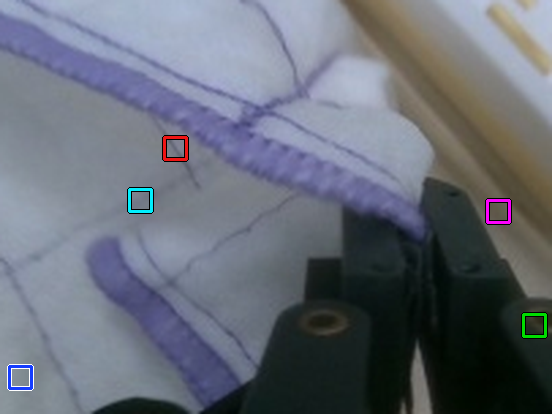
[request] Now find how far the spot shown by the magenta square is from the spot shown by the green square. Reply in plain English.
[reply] Looks like 0.077m.
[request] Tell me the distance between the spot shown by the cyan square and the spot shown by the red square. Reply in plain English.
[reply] Roughly 0.013m in a straight line.
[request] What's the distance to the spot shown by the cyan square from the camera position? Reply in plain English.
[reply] I'd say 0.121m.
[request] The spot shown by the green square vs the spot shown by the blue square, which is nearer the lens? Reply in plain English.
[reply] The spot shown by the green square is the nearer one.
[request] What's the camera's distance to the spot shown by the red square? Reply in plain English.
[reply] 0.124m, roughly.
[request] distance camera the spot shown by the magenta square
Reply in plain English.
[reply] The camera is 0.137m from the spot shown by the magenta square.
